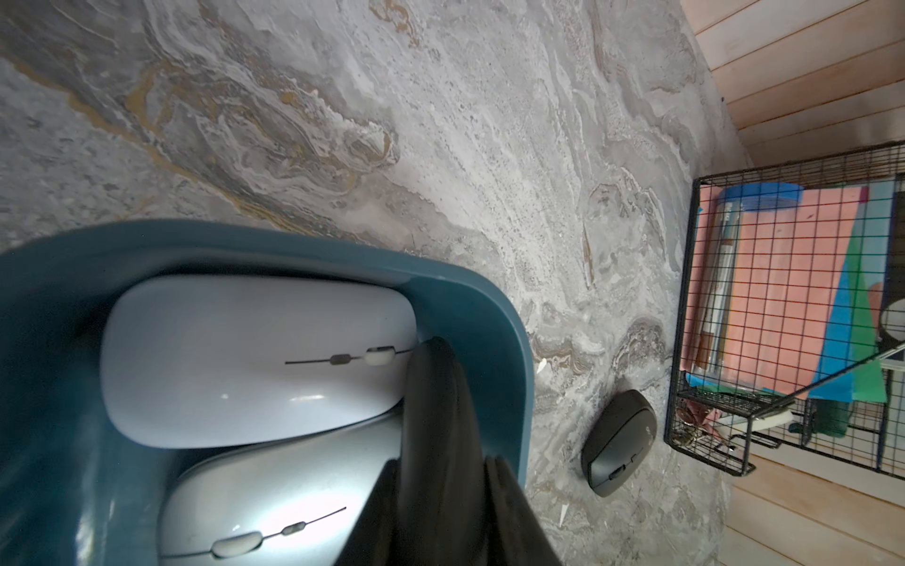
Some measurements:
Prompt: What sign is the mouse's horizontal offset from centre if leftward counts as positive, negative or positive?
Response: positive

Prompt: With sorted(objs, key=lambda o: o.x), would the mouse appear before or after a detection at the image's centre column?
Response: before

